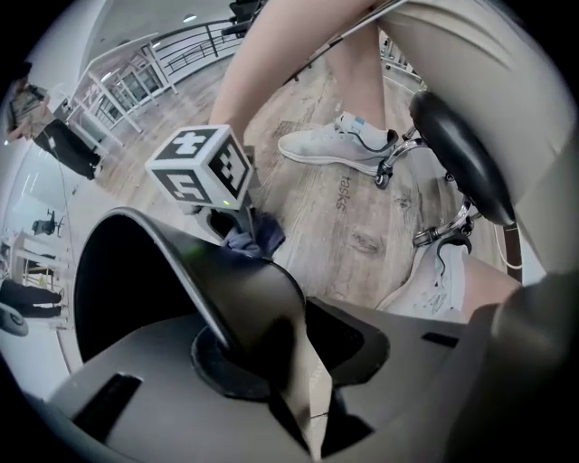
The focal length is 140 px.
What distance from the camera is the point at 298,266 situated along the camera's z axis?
10.89 inches

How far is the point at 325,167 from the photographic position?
1.132 feet

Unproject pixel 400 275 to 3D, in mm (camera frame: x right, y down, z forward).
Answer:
(248, 99, 252)

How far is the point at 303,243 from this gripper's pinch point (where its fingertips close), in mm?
183

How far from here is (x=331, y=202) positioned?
1.028 ft

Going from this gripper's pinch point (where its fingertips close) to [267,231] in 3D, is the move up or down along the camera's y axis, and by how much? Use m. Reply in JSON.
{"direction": "up", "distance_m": 0.054}

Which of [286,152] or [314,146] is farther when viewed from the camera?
[286,152]

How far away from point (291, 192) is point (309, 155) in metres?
0.118

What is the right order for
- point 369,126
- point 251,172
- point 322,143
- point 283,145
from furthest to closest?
point 283,145
point 322,143
point 369,126
point 251,172

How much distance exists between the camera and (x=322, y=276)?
26.7cm

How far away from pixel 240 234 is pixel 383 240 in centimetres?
30.0

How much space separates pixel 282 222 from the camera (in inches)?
12.08

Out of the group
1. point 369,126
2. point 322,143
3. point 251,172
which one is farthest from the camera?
point 322,143

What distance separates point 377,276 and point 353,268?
2.36 inches

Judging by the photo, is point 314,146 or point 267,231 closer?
point 267,231

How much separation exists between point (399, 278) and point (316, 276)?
19.3 centimetres

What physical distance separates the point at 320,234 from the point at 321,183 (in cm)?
13.6

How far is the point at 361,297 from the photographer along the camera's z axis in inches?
9.76

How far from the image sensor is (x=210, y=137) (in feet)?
0.324

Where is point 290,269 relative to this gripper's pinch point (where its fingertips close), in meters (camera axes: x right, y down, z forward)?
(-0.007, 0.025, 0.166)

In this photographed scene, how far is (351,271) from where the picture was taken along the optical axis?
10.43 inches

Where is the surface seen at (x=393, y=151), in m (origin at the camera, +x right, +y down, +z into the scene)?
(0.235, -0.183, 0.243)

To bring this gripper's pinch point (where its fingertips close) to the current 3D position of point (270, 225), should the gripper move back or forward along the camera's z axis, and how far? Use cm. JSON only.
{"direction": "forward", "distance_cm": 15.7}

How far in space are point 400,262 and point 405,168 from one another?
0.301 meters

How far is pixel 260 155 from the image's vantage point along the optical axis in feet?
1.240

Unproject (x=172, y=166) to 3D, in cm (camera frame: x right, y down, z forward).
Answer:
(-9.5, -5.2, 8.4)

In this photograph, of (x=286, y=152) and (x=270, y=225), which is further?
(x=286, y=152)
